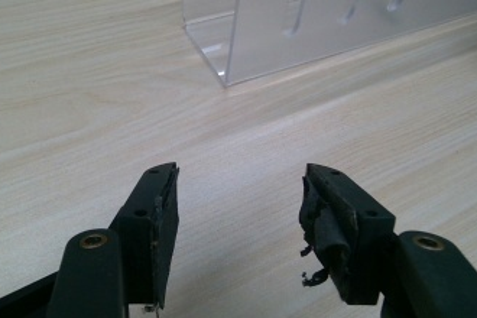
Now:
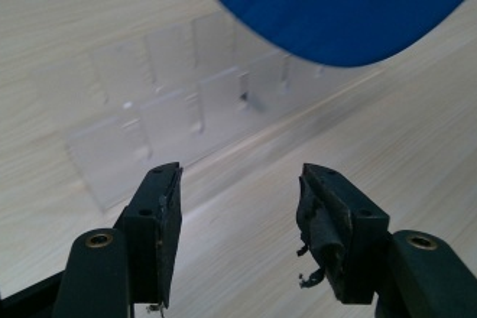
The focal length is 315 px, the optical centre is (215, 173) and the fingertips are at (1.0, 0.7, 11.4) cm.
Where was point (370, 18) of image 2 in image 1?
out of view
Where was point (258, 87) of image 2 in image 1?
out of view
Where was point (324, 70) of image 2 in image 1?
out of view
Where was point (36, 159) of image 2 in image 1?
[150, 27]
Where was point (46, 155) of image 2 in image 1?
[160, 25]
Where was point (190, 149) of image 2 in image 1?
[329, 39]
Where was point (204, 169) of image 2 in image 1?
[332, 68]
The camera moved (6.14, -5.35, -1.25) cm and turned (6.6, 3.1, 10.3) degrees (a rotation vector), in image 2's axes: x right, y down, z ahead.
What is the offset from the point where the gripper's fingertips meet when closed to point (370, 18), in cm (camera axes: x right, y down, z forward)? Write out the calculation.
In image 1: out of view, so can't triangulate
Depth by eye ~ 17.2 cm
Right of the camera = (x - centre x) * depth / focal length = (370 - 215) * 17.2 / 315 = 8.5 cm
Down from the camera = (y - centre y) * depth / focal length = (18 - 173) * 17.2 / 315 = -8.5 cm
From the fingertips = (right, down, depth) - fingertips = (8.5, -8.5, 17.2) - (1.0, 0.7, 11.4) = (7.5, -9.2, 5.8) cm
Between the fingers? no
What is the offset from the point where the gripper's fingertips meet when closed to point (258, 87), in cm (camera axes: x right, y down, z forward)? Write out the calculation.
In image 1: out of view, so can't triangulate
Depth by eye ~ 21.4 cm
Right of the camera = (x - centre x) * depth / focal length = (258 - 215) * 21.4 / 315 = 2.9 cm
Down from the camera = (y - centre y) * depth / focal length = (87 - 173) * 21.4 / 315 = -5.8 cm
From the fingertips = (right, down, depth) - fingertips = (2.9, -5.8, 21.4) - (1.0, 0.7, 11.4) = (1.9, -6.5, 10.0) cm
Between the fingers? no
